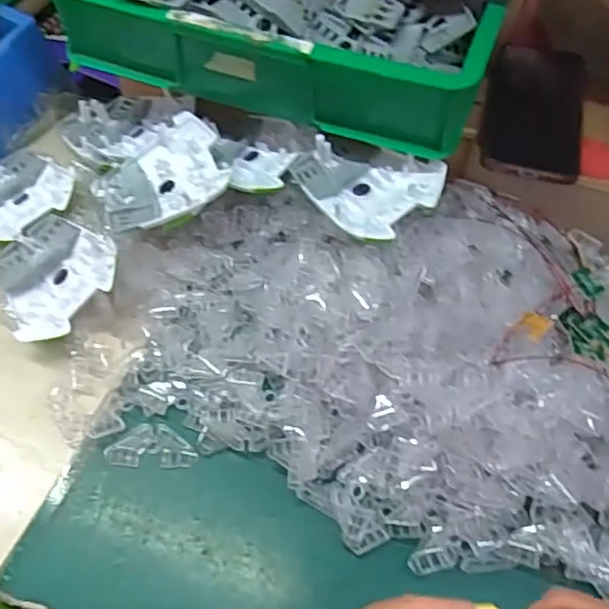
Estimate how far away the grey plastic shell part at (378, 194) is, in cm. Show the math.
Edge pixels: (288, 167), (439, 201)
Actual size ≈ 12.5 cm
Size in the image = √((439 - 288)² + (201 - 167)²) = 155 px
Focal length ≈ 640 px
Depth = focal length · actual size / size in the image = 640 · 12.5 / 155 = 51.6 cm
